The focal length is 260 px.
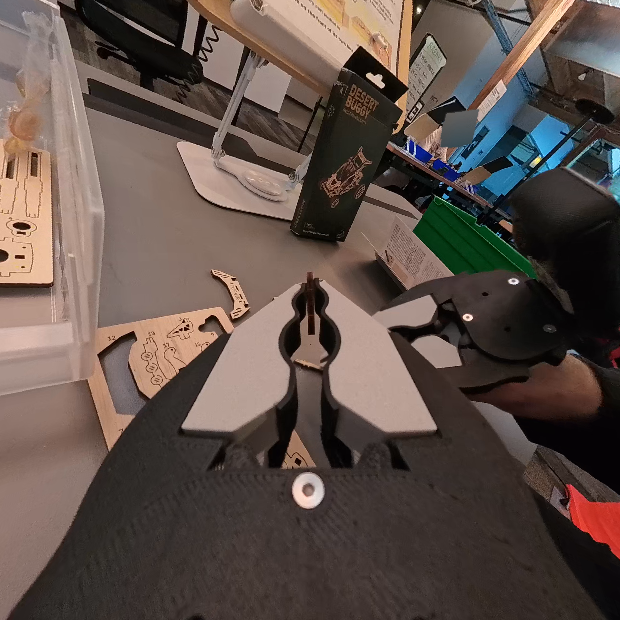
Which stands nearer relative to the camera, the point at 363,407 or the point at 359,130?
the point at 363,407

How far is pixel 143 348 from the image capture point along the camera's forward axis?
161mm

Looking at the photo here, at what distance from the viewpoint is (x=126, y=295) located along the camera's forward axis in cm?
18.3

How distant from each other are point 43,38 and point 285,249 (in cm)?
25.8

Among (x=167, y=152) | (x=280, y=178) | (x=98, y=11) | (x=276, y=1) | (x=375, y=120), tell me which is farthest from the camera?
(x=98, y=11)

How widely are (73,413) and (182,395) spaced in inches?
4.04

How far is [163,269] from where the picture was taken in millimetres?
215

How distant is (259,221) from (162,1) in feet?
6.792

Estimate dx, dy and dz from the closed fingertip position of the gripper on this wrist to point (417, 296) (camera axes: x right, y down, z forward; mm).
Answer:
(86, 5, 57)

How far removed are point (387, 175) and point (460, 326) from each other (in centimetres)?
335.5

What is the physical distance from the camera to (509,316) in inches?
6.66

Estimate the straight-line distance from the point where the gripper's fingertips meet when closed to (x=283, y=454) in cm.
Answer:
10.5

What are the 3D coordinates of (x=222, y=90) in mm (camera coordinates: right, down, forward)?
(-1248, -3139, 3716)

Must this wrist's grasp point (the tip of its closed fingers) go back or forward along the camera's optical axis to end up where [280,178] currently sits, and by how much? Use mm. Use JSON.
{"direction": "forward", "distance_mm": 326}

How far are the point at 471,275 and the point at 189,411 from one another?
0.207m

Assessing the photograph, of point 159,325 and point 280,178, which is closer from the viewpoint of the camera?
point 159,325

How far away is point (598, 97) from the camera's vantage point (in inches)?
181.43

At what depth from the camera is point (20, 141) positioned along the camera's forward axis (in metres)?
0.205

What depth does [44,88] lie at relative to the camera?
20.6 cm

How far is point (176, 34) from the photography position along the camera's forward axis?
61.76 inches

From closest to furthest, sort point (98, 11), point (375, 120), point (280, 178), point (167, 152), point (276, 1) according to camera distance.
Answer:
point (276, 1) < point (375, 120) < point (167, 152) < point (280, 178) < point (98, 11)

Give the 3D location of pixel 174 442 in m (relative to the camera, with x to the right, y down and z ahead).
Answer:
(-0.032, 0.031, 0.061)

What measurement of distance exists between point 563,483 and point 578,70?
6.924 meters

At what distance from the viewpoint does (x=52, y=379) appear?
109mm

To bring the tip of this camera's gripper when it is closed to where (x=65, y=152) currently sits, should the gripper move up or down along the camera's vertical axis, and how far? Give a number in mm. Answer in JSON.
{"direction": "up", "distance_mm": 67}

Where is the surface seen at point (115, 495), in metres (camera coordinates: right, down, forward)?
(-0.039, 0.037, 0.052)

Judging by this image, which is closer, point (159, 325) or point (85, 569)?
point (85, 569)
